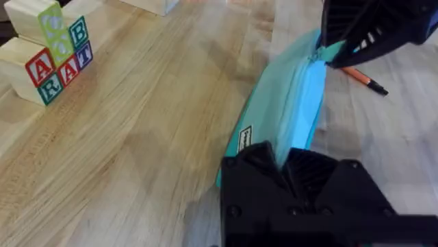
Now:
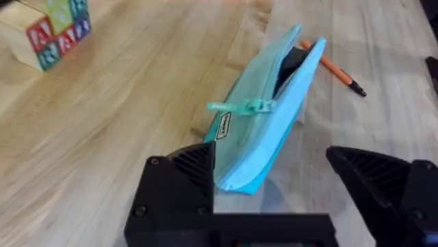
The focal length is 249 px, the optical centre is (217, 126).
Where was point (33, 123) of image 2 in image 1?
[36, 162]
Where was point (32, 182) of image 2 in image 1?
[37, 228]
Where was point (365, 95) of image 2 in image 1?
[386, 93]
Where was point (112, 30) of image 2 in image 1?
[114, 56]
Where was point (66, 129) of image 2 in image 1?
[72, 164]
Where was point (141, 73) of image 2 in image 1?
[147, 96]
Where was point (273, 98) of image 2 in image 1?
moved
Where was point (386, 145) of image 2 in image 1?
[420, 145]
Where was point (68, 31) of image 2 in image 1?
[70, 61]
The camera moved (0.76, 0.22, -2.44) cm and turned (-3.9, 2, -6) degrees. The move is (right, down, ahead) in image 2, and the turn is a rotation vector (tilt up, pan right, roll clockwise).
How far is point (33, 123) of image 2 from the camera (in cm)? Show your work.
Match in image 1: (36, 162)
Lens distortion: small
Corrected for the turn = (36, 162) rotated by (3.9, -2, 6) degrees = (21, 126)
Parallax in x = 21 − 33 = -12 px
Pixels from centre = 21 − 217 = -196 px
Depth = (focal length × move right − pixels from centre × move ahead) / parallax = (249 × 0.76 − (-196) × (-2.44)) / (-12) = (189.24 − 478.24) / (-12) = -289 / (-12) = 24.1 cm
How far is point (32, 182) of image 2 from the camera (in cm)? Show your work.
Match in image 1: (37, 228)
Lens distortion: small
Corrected for the turn = (37, 228) rotated by (3.9, -2, 6) degrees = (19, 192)
Parallax in x = 19 − 32 = -13 px
Pixels from centre = 19 − 217 = -198 px
Depth = (focal length × move right − pixels from centre × move ahead) / parallax = (249 × 0.76 − (-198) × (-2.44)) / (-13) = (189.24 − 483.12) / (-13) = -293.88 / (-13) = 22.6 cm
